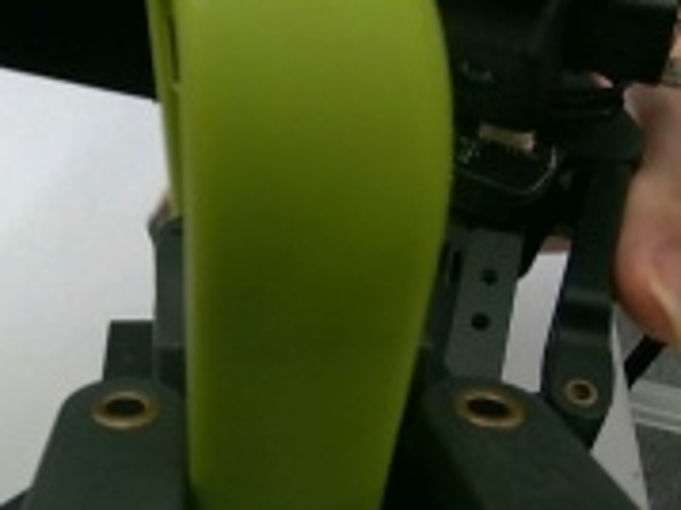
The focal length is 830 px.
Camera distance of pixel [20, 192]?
Close to 39.4 centimetres.
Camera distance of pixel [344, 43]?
Close to 5.0 centimetres.
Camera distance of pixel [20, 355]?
Close to 31.3 centimetres.
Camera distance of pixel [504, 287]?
Close to 16.9 centimetres.
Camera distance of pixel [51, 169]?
Close to 41.5 centimetres.
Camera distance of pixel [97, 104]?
Close to 47.3 centimetres.
